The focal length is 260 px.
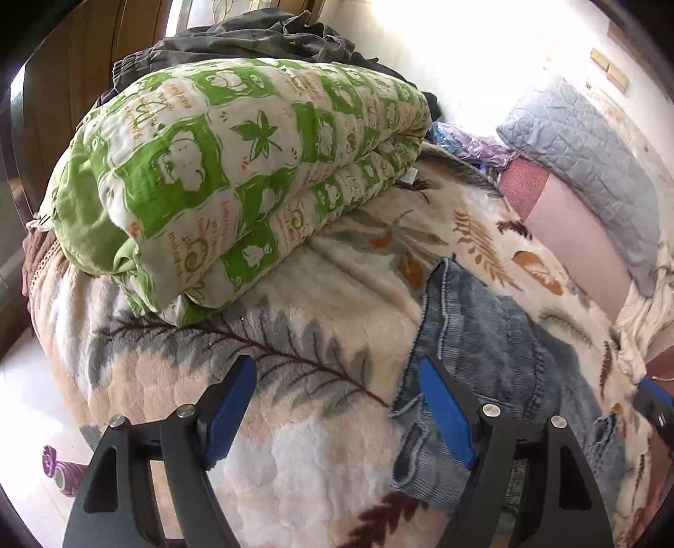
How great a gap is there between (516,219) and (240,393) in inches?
24.64

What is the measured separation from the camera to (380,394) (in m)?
0.162

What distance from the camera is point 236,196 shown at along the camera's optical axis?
0.344 ft

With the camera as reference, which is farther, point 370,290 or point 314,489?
point 370,290

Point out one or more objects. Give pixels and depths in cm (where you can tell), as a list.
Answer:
- grey pillow [590,160]
- leaf-print blanket [294,371]: 15.5 cm
- pink cushion [577,252]
- rolled green-and-white quilt [236,168]: 9.9 cm
- folded blue-grey denim pants [497,358]: 15.7 cm

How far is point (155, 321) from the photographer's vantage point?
14.8 centimetres

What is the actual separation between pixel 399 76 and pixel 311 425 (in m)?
0.668

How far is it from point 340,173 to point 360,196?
0.140 feet

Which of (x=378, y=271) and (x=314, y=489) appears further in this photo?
(x=378, y=271)

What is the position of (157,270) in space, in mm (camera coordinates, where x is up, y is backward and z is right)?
(8, -84, -70)

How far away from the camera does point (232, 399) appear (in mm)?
82

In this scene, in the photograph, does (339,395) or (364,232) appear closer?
(339,395)

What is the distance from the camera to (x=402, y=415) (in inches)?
5.79

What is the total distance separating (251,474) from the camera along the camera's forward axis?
0.112 meters

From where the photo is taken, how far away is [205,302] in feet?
0.474

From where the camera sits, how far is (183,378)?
0.133 meters

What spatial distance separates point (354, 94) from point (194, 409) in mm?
230

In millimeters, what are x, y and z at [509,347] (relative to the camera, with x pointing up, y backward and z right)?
(-45, -168, 138)
